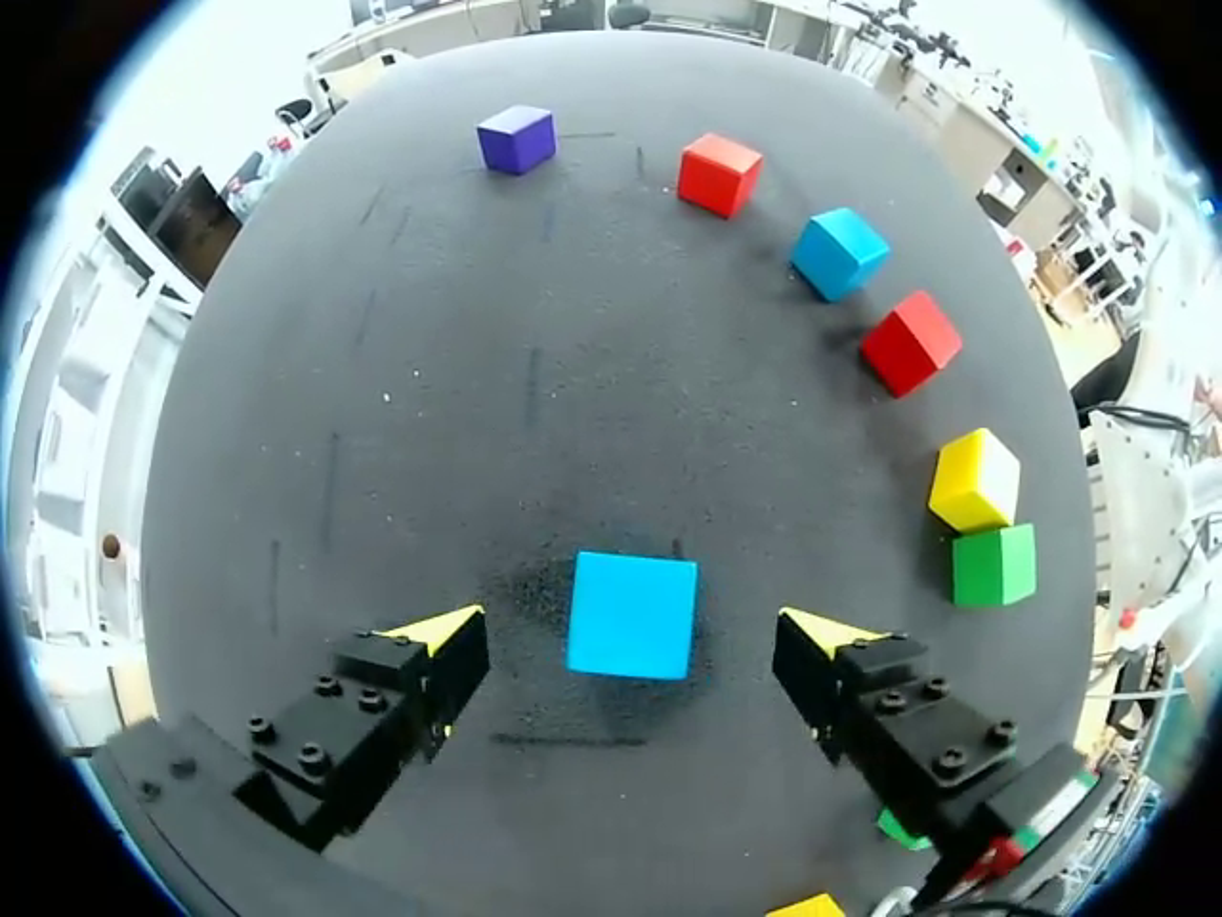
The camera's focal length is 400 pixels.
(1) Find the true width of the cube. [cm]
Solution: 3.1
